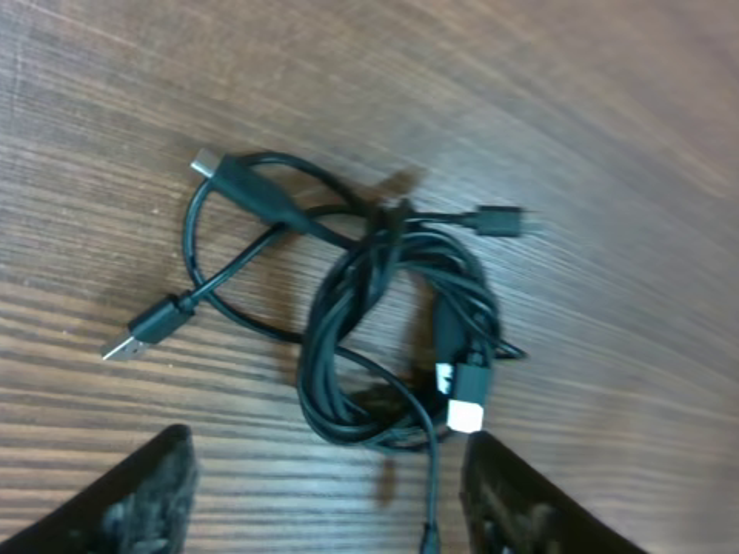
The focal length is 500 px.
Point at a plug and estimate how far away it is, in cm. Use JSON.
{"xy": [168, 314], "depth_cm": 15.4}
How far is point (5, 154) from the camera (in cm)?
13.4
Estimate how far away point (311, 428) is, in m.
0.202
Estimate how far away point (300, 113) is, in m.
0.162
